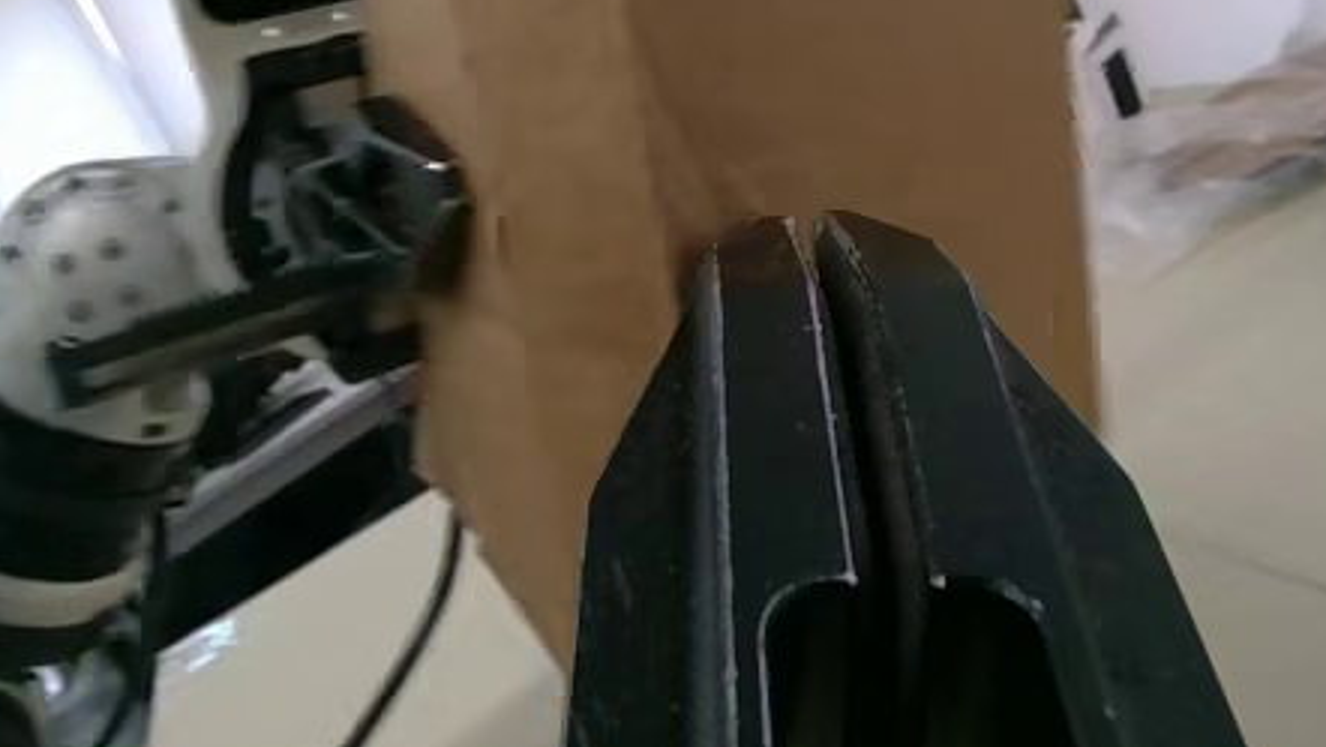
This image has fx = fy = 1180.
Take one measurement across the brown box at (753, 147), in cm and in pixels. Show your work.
Physical size ~ 7.1 cm
Endpoints: (472, 188), (1066, 102)
Size in pixels = sqrt((1066 - 472)**2 + (188 - 102)**2) = 600 px
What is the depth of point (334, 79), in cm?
21.4
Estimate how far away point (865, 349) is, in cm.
7.3
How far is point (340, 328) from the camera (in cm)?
19.4
